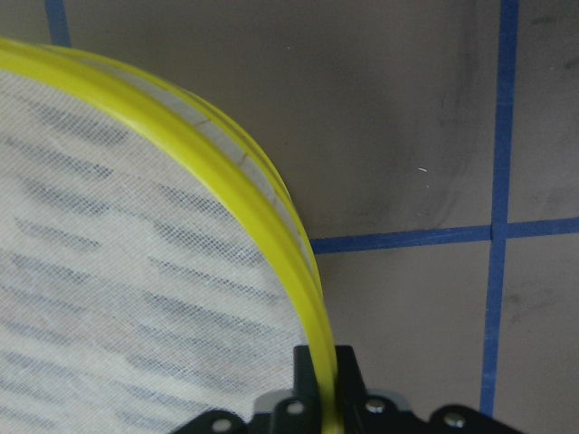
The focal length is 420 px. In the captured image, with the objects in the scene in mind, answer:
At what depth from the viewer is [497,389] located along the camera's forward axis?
287mm

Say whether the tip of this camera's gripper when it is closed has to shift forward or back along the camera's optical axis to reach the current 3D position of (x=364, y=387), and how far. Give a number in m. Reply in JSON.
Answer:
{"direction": "back", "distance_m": 0.034}

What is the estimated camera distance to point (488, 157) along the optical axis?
0.244m

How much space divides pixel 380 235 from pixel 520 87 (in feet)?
0.376

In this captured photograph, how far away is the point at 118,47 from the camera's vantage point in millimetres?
223

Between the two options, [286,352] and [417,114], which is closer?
[286,352]

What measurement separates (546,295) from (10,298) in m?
0.296

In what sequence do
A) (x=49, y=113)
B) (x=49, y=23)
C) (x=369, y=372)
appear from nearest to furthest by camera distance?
(x=49, y=113) < (x=49, y=23) < (x=369, y=372)

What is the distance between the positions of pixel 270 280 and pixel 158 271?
0.044 meters

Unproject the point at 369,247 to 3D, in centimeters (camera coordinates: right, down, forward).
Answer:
(4.6, 2.0, 25.7)

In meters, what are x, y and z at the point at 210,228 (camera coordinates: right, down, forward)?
(-0.031, 0.005, 0.155)

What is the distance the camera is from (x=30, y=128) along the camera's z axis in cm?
14.4

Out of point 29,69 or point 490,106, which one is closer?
point 29,69

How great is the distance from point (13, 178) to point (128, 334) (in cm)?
7.4

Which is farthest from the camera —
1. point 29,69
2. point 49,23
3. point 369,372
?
point 369,372

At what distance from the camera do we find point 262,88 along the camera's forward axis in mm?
230

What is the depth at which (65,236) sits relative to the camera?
160 mm

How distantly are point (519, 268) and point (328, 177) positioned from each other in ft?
0.445

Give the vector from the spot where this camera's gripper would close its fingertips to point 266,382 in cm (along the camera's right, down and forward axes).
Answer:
(-2.2, 0.9, 1.0)

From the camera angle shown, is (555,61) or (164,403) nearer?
(164,403)

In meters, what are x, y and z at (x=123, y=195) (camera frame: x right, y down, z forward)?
(-0.063, -0.007, 0.153)

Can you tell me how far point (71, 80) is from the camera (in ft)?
0.355

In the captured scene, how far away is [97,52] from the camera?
0.224 m

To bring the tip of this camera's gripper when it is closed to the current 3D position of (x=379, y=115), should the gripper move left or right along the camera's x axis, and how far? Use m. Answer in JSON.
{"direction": "right", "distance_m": 0.037}

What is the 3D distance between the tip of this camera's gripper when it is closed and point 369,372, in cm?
13.5

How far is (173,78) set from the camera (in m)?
0.227

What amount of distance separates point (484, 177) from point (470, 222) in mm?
28
